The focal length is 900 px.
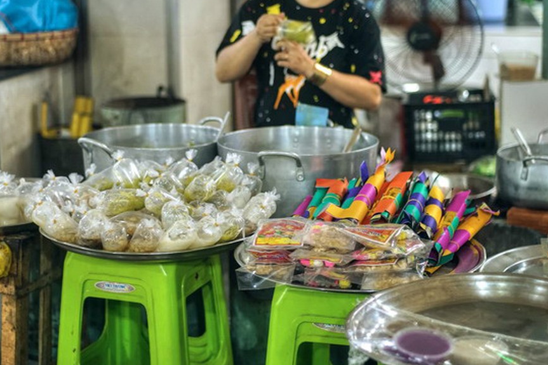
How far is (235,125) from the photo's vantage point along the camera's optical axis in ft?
16.5

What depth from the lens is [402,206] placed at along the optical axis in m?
2.33

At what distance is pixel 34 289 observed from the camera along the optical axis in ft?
8.69

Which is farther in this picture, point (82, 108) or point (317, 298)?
point (82, 108)

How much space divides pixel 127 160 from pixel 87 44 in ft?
7.87

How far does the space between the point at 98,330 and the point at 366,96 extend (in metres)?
1.22

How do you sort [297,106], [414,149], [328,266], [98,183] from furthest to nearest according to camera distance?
[414,149], [297,106], [98,183], [328,266]

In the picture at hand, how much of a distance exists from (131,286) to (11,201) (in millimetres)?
492

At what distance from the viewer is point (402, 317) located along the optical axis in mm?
1756

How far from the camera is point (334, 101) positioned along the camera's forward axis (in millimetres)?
3267

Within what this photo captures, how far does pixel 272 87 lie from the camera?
10.8 feet

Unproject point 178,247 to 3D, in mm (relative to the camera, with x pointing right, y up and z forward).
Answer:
(-236, -161, 2219)

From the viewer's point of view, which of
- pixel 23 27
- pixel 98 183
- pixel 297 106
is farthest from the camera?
pixel 23 27

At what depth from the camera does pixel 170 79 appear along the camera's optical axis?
15.7 feet

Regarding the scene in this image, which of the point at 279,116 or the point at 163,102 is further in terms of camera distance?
the point at 163,102

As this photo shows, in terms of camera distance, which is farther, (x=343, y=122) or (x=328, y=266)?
(x=343, y=122)

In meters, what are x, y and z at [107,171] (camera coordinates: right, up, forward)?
(-0.47, 0.03, 2.56)

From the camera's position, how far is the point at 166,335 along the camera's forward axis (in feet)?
7.63

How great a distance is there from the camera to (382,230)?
2079mm

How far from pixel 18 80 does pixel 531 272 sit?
2.71 m

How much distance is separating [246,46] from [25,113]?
152cm

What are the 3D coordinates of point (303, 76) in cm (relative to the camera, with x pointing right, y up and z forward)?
(11, 38, 321)

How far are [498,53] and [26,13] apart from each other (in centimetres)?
252
